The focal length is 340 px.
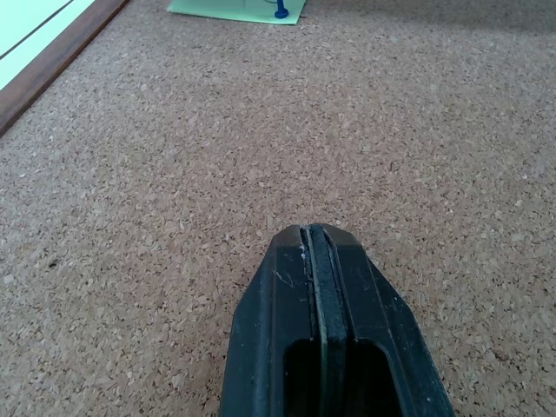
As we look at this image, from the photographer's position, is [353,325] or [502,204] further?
[502,204]

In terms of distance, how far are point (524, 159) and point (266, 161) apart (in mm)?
91

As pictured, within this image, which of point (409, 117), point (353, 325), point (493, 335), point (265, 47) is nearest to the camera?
point (353, 325)

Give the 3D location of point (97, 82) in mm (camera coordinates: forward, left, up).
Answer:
(154, 82, 58)

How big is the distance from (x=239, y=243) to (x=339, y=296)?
1.85 inches

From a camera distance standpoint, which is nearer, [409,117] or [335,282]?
[335,282]

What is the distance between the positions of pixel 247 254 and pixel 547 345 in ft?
0.27

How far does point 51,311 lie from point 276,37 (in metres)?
0.15

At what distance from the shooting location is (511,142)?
12.4 centimetres

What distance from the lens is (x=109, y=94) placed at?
0.488 ft

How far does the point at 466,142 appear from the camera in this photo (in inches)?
4.90

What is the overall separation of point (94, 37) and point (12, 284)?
137 millimetres

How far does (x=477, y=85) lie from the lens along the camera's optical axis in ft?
0.46

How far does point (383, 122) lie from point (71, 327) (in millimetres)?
124

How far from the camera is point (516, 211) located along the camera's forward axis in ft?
0.35

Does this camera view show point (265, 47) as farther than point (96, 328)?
Yes

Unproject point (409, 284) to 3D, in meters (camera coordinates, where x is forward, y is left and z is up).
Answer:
(0.096, -0.037, -0.021)

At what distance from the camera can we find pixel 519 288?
0.309 feet

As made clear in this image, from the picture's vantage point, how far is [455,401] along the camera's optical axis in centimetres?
8.0

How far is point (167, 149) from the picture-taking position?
0.13 m

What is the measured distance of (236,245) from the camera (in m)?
0.11

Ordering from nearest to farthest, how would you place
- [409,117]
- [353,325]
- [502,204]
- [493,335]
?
[353,325]
[493,335]
[502,204]
[409,117]

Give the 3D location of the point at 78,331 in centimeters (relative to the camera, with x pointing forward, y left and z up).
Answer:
(9.4, 5.5, -3.3)
